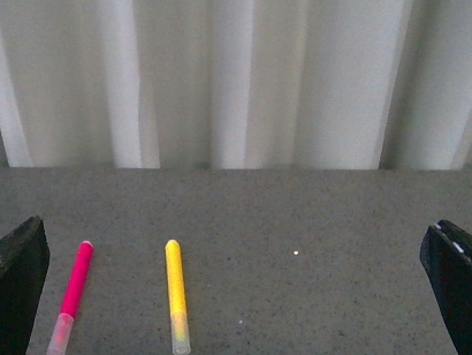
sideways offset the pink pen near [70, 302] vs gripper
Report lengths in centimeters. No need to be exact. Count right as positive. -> -12
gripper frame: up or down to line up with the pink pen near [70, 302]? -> down
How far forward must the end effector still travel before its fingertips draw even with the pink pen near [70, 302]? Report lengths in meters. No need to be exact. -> 0.22
